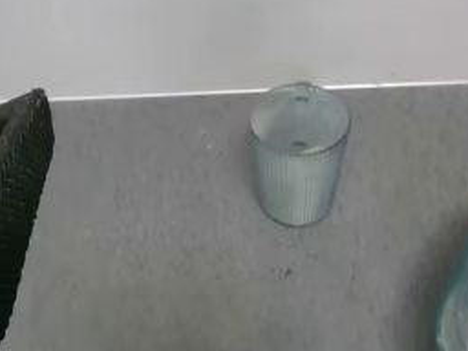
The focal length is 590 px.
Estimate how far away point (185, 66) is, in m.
0.65
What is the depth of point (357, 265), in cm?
51.0
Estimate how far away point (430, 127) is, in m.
0.61
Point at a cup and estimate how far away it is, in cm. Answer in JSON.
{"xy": [298, 154], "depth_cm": 46.0}
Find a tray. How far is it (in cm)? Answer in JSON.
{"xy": [463, 315], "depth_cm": 43.2}
